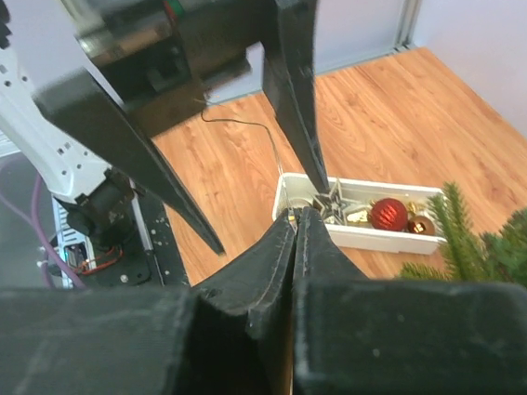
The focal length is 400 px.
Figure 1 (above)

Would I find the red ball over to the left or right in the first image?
right

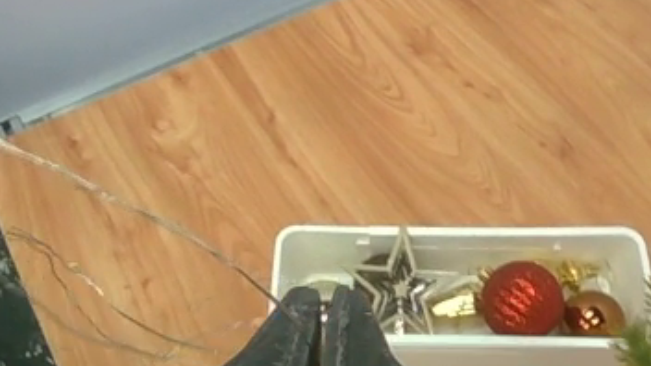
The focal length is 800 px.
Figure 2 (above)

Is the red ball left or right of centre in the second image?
right

